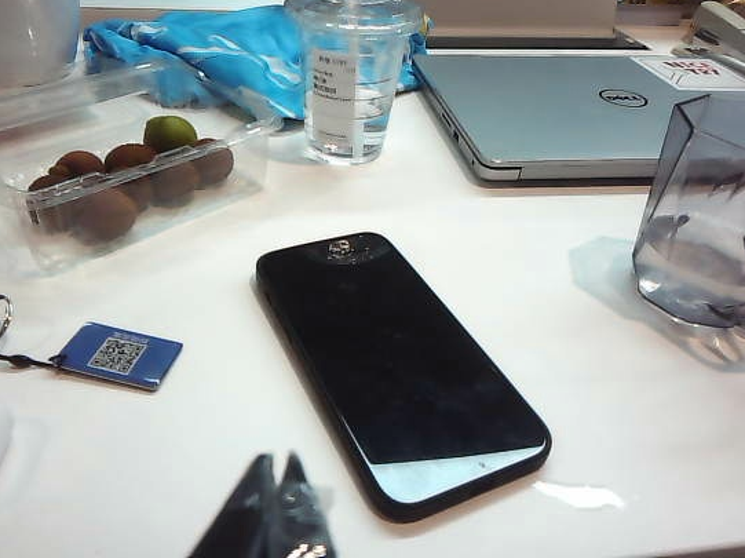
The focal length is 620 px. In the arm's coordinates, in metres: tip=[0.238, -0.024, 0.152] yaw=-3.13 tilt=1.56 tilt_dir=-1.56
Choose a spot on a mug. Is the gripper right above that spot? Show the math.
Mug: pixel (705, 221)
Where the gripper would land: below the image
Error right in the image ≈ 0.187 m
Error up in the image ≈ 0.202 m
Image right, in the arm's axes = (cos(yaw), sin(yaw)) = (cos(-3.13), sin(-3.13)) = (-1.000, -0.012)
Image up, in the arm's axes = (-sin(yaw), cos(yaw)) = (0.012, -1.000)
Move = error right × image right + error up × image up = 0.187 × (-1.000, -0.012) + 0.202 × (0.012, -1.000) = (-0.185, -0.204) m
Goal = tip + move = (0.238, -0.024) + (-0.185, -0.204) = (0.053, -0.228) m
Length of the move = √((-0.185)² + (-0.204)²) = 0.275 m
Lined up (within 0.02 m)? 0.275 ≥ 0.02, so no
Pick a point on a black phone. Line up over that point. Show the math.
Black phone: pixel (402, 372)
Where the gripper would land: below the image
Error right in the image ≈ 0.042 m
Error up in the image ≈ 0.148 m
Image right, in the arm's axes = (cos(yaw), sin(yaw)) = (cos(-3.13), sin(-3.13)) = (-1.000, -0.012)
Image up, in the arm's axes = (-sin(yaw), cos(yaw)) = (0.012, -1.000)
Move = error right × image right + error up × image up = 0.042 × (-1.000, -0.012) + 0.148 × (0.012, -1.000) = (-0.040, -0.149) m
Goal = tip + move = (0.238, -0.024) + (-0.040, -0.149) = (0.198, -0.173) m
Length of the move = √((-0.040)² + (-0.149)²) = 0.154 m
Lined up before the move (within 0.02 m)? 0.154 ≥ 0.02, so no
